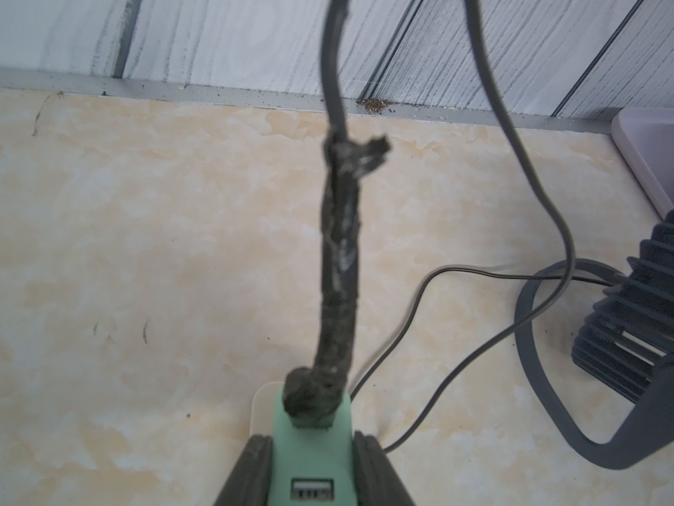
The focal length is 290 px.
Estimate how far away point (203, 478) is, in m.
0.156
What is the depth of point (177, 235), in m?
0.200
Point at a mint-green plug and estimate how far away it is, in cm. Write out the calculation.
Pixel: (309, 453)
Edges: (271, 456), (352, 456)
Size in the image = 352 − 271 = 81 px
Actual size ≈ 1.9 cm
Depth = focal length × actual size ÷ size in the image = 290 × 1.9 ÷ 81 = 6.8 cm
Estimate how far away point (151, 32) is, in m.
0.226
